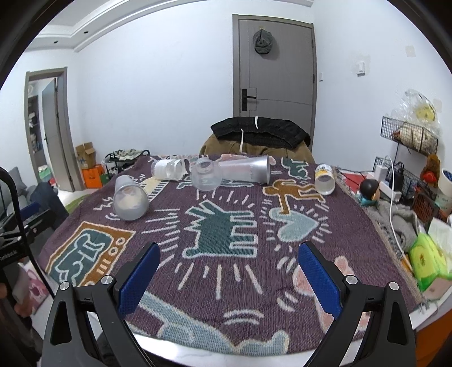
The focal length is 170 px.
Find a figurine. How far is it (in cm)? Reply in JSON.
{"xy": [370, 190], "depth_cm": 34.4}
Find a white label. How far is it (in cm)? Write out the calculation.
Position in the image: (162, 169)
Edges: (158, 179), (163, 159)
Apparent span = √((163 - 158)² + (179 - 159)²) = 21 px
Physical span ≈ 6.3 cm
Distance = focal length · physical span / apparent span = 170 · 6.3 / 21 = 51.0 cm
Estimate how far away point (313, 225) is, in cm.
33.5
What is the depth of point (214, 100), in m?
1.619
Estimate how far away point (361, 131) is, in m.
0.831
